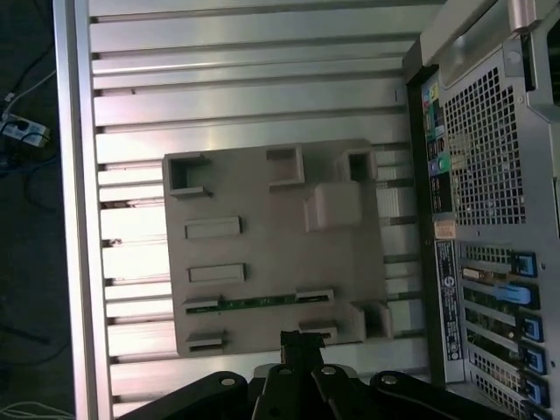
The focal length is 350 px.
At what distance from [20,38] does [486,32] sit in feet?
4.86

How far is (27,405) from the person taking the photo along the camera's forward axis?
1.13m

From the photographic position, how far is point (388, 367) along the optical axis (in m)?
0.36

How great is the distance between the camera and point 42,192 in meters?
1.15

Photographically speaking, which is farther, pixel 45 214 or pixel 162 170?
pixel 45 214

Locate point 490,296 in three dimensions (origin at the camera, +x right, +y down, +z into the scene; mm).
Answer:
(180, 69, 292)

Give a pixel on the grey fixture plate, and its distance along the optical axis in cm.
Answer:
(255,255), 35.0 cm

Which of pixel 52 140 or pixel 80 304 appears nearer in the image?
pixel 80 304

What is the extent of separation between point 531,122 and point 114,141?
359mm

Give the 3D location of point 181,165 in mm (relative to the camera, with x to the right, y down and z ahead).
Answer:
(-96, -49, 342)

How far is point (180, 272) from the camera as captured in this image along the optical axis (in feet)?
1.14

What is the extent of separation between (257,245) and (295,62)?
0.646 ft

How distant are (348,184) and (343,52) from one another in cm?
21.7

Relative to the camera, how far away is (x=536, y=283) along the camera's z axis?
0.21 meters

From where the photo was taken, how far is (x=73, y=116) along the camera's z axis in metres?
0.36

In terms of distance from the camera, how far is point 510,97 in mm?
228

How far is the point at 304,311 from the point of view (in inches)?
13.77

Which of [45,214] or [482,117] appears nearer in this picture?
[482,117]
